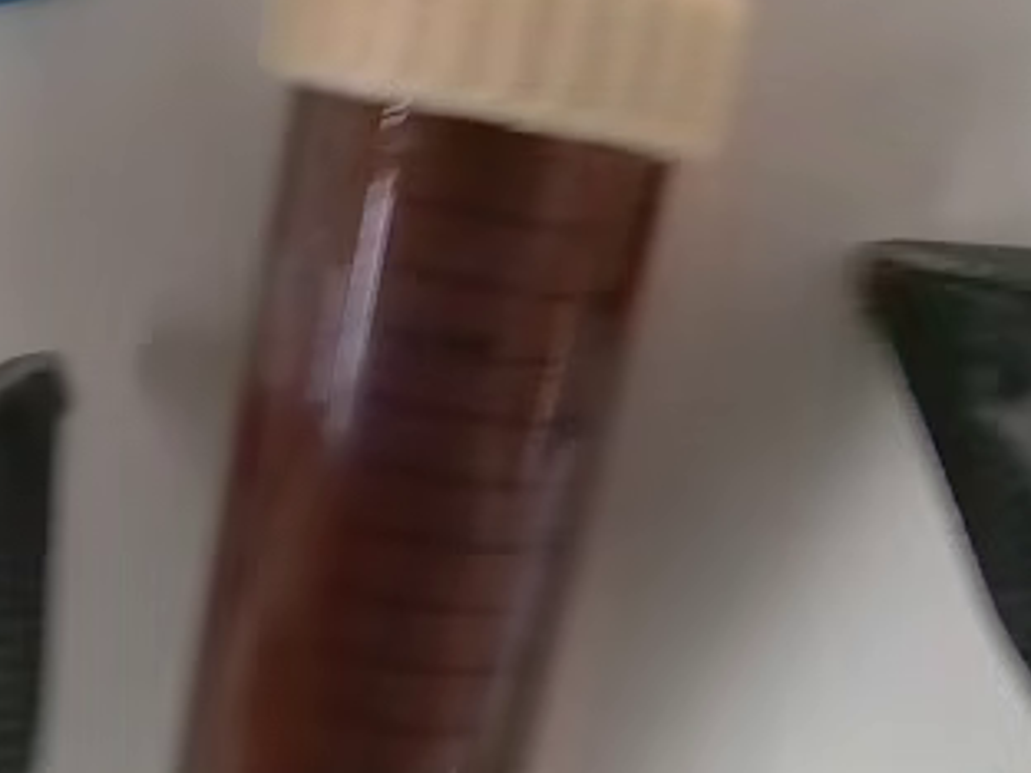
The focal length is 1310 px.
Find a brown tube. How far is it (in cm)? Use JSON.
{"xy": [454, 259], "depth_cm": 8.5}
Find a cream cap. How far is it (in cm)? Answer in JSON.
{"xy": [536, 28], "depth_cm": 8.0}
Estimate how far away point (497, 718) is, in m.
0.093
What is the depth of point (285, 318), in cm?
9.1
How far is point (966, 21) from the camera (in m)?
0.097
